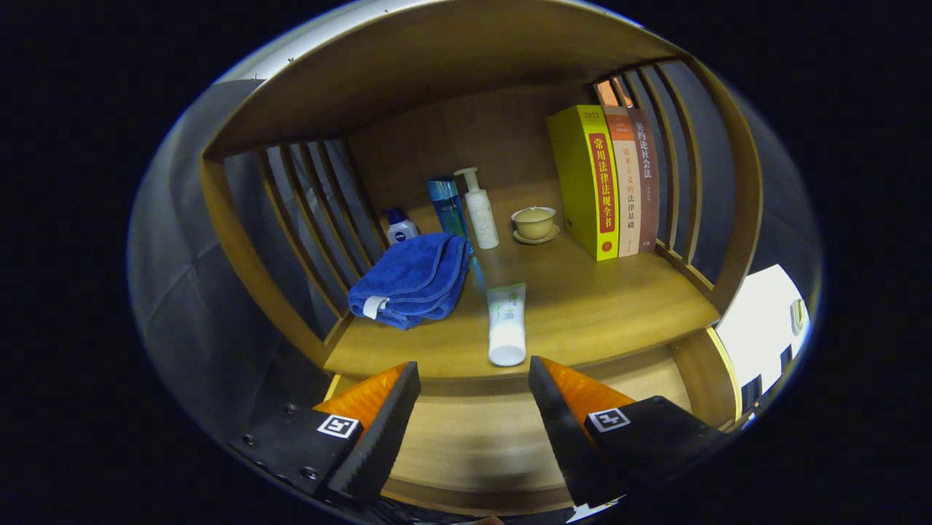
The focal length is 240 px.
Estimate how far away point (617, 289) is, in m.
0.256
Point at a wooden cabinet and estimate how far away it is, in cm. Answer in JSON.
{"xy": [510, 167], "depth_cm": 41.4}
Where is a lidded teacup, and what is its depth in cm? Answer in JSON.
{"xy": [534, 222], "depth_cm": 39.5}
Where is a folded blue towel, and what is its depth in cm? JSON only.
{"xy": [412, 281], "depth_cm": 31.3}
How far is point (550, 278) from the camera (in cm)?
32.5
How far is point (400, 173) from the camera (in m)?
0.437
